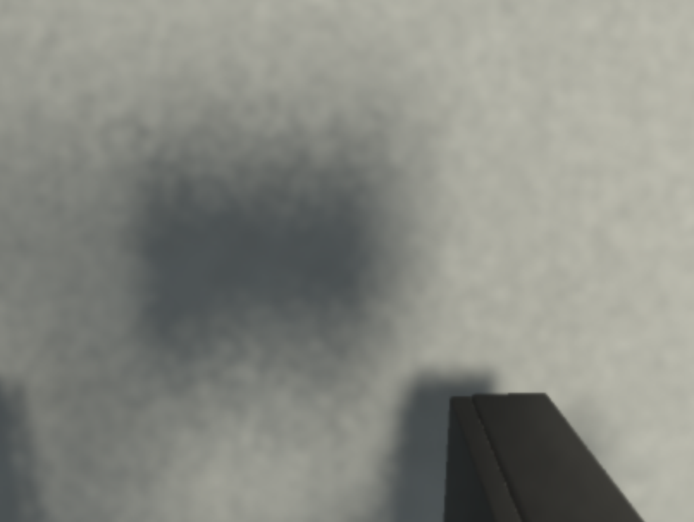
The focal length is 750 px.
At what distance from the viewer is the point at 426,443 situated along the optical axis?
0.099 m

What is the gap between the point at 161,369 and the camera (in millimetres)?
93

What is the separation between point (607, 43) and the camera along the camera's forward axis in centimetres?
8.2

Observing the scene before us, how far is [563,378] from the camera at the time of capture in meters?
0.096

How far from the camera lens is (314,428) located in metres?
0.097

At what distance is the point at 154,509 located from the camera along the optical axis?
3.94 inches

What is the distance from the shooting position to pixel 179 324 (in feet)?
0.299

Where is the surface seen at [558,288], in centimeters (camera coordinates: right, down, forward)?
(2.6, 0.3, 9.2)

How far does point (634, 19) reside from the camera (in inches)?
3.21

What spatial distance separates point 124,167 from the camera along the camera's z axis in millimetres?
84

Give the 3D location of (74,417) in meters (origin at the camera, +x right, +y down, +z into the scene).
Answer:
(-0.034, 0.020, 0.095)
